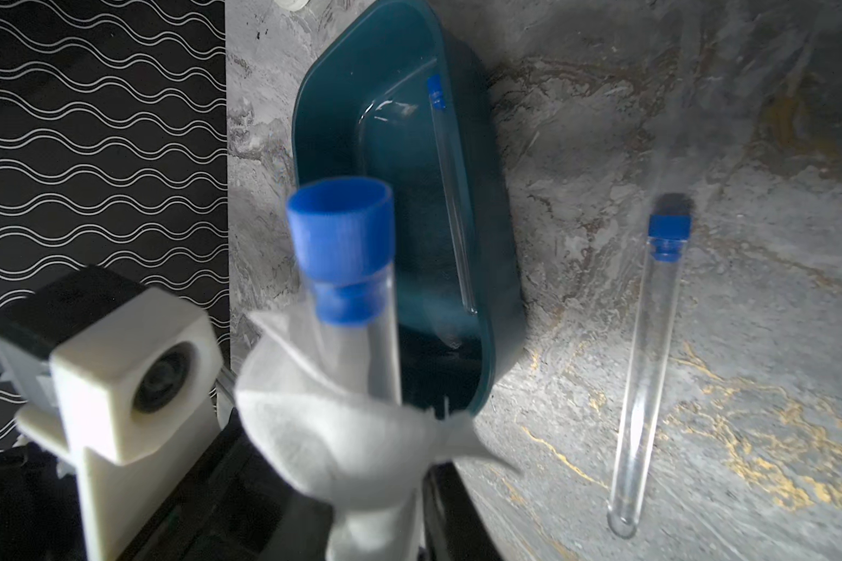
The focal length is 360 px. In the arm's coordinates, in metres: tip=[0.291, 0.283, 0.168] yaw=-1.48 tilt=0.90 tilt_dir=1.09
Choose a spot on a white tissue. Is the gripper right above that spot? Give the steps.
White tissue: at (353, 449)
Spot straight below the gripper: (594, 335)
Offset right in the image: about 0.008 m, ignoring height (the point only appears left of the landing spot because of the viewpoint)
Offset up in the image: about 0.010 m, ignoring height (the point only appears below the landing spot because of the viewpoint)
Image right, in the arm's axes = (cos(yaw), sin(yaw)) = (cos(-1.48), sin(-1.48)) = (0.091, -0.996)
Image up, in the arm's axes = (-sin(yaw), cos(yaw)) = (0.996, 0.091)
Move = offset right * image right + offset up * image up = 0.008 * (0.091, -0.996) + 0.010 * (0.996, 0.091) = (0.011, -0.007) m
New position = tip + move = (0.291, 0.283) + (0.011, -0.007) = (0.302, 0.276) m
Length of the move = sqrt(0.011^2 + (-0.007)^2) = 0.013 m
Lined up (within 0.02 m)? 0.013 < 0.02, so yes
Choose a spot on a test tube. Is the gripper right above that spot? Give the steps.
Test tube: at (668, 228)
Spot straight below the gripper: (594, 335)
Offset right in the image: about 0.034 m
Offset up in the image: about 0.055 m
Image right, in the arm's axes = (cos(yaw), sin(yaw)) = (cos(-1.48), sin(-1.48)) = (0.091, -0.996)
Image up, in the arm's axes = (-sin(yaw), cos(yaw)) = (0.996, 0.091)
Move = offset right * image right + offset up * image up = 0.034 * (0.091, -0.996) + 0.055 * (0.996, 0.091) = (0.058, -0.029) m
New position = tip + move = (0.291, 0.283) + (0.058, -0.029) = (0.349, 0.254) m
Length of the move = sqrt(0.058^2 + (-0.029)^2) = 0.065 m
Lined up (within 0.02 m)? 0.065 >= 0.02, so no
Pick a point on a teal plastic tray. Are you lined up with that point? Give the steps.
Teal plastic tray: at (364, 126)
Spot straight below the gripper: (594, 335)
Offset right in the image: about -0.188 m
Offset up in the image: about 0.143 m
Image right, in the arm's axes = (cos(yaw), sin(yaw)) = (cos(-1.48), sin(-1.48)) = (0.091, -0.996)
Image up, in the arm's axes = (-sin(yaw), cos(yaw)) = (0.996, 0.091)
Move = offset right * image right + offset up * image up = -0.188 * (0.091, -0.996) + 0.143 * (0.996, 0.091) = (0.125, 0.200) m
New position = tip + move = (0.291, 0.283) + (0.125, 0.200) = (0.416, 0.483) m
Length of the move = sqrt(0.125^2 + 0.200^2) = 0.236 m
Lined up (within 0.02 m)? 0.236 >= 0.02, so no
